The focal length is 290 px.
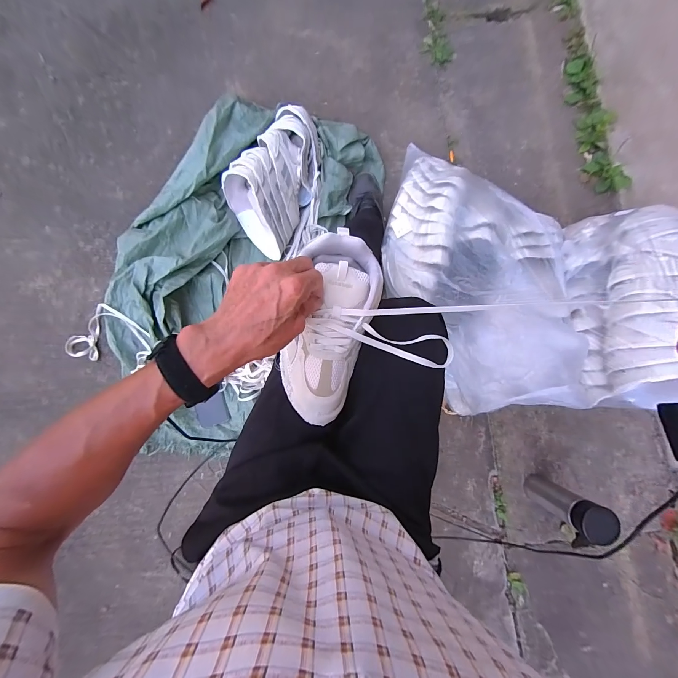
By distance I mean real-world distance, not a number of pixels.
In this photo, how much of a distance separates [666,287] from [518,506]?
616 mm

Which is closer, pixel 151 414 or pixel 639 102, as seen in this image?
pixel 151 414

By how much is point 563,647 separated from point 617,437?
0.559m

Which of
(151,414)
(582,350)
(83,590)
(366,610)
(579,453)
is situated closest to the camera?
(366,610)

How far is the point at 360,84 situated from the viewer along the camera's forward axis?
0.899 meters

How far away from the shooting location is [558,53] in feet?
3.078

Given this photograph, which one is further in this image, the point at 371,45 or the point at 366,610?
the point at 371,45

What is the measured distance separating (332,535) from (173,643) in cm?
13.6

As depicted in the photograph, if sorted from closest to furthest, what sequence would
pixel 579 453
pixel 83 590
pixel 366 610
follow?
pixel 366 610
pixel 83 590
pixel 579 453

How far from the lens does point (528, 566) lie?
0.784 meters

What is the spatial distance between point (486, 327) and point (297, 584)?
1.821 feet

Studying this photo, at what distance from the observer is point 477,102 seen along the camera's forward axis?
0.920m

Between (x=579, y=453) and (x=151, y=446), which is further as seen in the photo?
(x=579, y=453)

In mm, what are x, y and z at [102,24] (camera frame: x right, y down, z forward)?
(-681, -905, 847)

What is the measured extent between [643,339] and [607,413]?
334 millimetres

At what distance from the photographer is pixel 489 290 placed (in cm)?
61.7

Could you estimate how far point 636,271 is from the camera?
61.9 cm

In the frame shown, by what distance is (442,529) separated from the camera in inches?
30.65

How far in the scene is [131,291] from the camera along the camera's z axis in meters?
0.718

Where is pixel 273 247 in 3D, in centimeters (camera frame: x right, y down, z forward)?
(-18.2, -25.5, 81.5)

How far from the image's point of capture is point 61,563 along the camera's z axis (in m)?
0.681

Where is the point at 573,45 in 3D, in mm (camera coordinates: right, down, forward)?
(738, -925, 927)

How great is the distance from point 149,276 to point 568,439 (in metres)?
1.190
